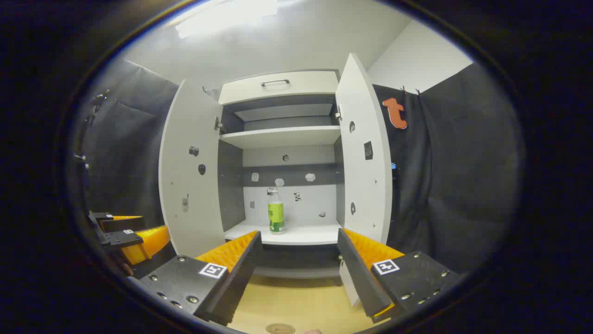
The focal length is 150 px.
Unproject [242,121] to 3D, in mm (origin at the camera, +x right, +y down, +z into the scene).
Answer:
(-304, -309, 753)

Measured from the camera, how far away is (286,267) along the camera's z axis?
58.9 cm

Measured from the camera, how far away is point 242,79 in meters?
0.51

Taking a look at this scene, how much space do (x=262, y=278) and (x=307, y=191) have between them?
554 millimetres

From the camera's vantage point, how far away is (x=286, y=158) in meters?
0.78

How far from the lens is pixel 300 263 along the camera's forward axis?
24.57 inches

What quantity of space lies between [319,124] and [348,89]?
0.43 m

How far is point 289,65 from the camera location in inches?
52.79

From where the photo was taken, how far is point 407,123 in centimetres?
80.4

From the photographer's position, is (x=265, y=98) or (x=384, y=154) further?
(x=265, y=98)

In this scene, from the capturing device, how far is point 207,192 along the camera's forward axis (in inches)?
16.38

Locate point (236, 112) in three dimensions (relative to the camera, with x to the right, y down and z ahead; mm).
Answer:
(-289, -313, 610)

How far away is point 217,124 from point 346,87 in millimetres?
464

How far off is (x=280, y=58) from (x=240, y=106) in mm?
1351

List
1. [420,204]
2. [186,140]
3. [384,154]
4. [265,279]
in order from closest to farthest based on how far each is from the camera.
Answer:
1. [384,154]
2. [186,140]
3. [265,279]
4. [420,204]

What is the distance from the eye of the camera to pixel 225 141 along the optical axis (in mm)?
560

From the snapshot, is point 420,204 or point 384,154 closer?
point 384,154
